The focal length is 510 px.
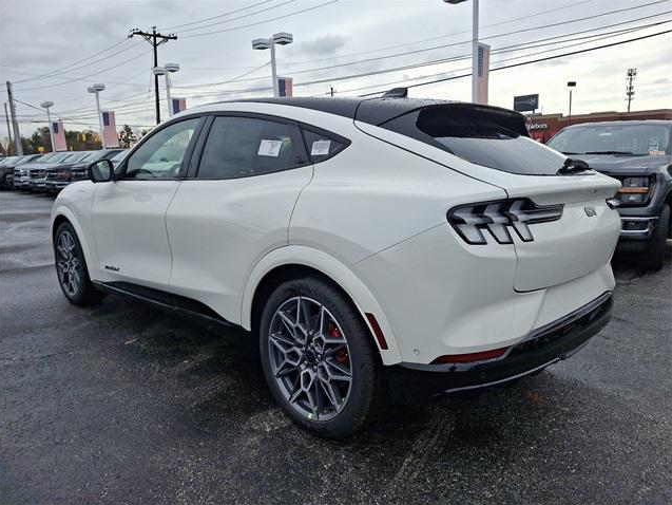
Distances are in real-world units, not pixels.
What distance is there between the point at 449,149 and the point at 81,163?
18.7 m

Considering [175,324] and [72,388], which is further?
[175,324]

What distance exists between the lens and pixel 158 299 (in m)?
3.57

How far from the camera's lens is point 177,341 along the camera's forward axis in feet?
12.9

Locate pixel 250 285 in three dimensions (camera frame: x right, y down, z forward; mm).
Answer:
(-471, 183, 2787)

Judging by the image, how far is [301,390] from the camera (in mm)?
2662

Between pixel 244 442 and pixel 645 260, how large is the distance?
5.37 metres

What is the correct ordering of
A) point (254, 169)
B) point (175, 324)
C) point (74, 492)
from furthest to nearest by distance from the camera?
point (175, 324), point (254, 169), point (74, 492)

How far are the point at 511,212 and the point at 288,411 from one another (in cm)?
153

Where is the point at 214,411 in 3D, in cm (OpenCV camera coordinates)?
(-69, 90, 287)

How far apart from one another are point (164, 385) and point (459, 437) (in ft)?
5.99

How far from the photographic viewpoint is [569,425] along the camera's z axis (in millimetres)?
2704

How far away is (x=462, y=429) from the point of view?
2673mm

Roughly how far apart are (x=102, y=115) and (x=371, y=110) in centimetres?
3656

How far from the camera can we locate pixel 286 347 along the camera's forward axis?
2711mm

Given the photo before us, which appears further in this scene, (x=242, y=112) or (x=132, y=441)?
(x=242, y=112)

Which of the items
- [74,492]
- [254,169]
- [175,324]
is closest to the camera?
[74,492]

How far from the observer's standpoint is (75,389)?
3145 mm

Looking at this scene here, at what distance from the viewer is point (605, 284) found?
2.75 metres

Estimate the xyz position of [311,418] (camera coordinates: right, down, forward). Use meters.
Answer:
(-0.12, 0.85, 2.59)

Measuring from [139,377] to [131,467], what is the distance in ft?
3.31

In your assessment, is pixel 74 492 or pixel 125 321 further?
pixel 125 321

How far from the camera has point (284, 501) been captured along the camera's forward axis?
2137mm
